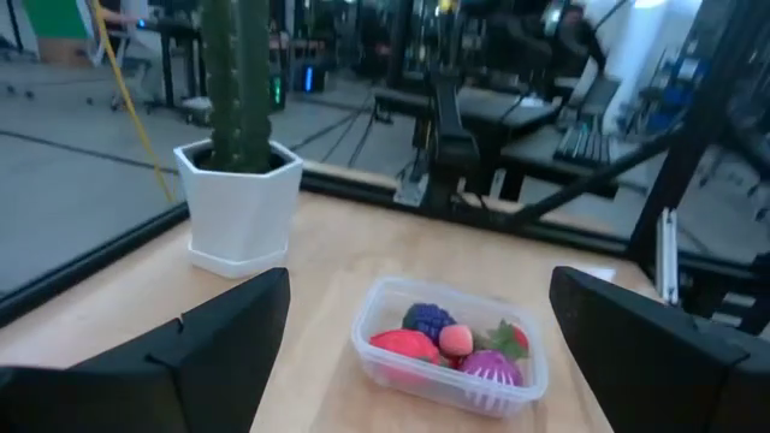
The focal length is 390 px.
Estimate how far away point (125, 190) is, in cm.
234.6
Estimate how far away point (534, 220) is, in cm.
71.3
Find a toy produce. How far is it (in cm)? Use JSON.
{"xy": [448, 343], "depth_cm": 36.2}
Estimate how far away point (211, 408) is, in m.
0.07
